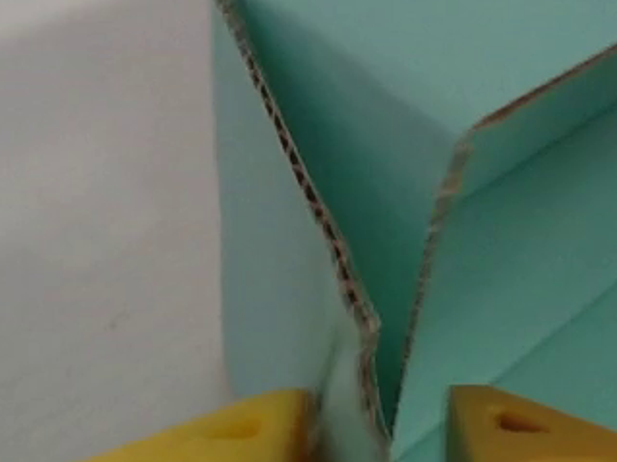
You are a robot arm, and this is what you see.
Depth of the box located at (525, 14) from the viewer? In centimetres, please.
~8.1 cm
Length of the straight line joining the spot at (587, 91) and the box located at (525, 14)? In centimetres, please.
~13.4 cm
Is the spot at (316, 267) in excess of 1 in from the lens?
yes
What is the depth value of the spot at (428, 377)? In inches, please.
~7.0 in
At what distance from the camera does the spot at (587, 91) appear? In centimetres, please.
~20.3 cm
